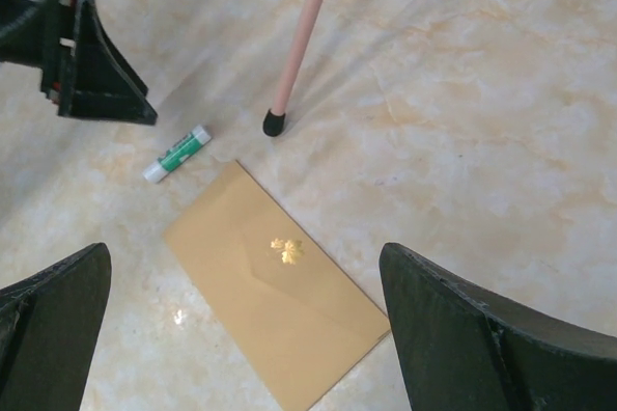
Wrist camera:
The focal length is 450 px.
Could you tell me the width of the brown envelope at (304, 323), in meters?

0.109m

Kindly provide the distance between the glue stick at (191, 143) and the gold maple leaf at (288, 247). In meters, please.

0.157m

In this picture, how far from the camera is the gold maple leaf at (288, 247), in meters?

0.398m

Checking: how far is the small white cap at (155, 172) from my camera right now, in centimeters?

48.1cm

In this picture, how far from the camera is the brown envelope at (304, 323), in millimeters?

369mm

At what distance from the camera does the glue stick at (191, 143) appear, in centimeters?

47.1cm

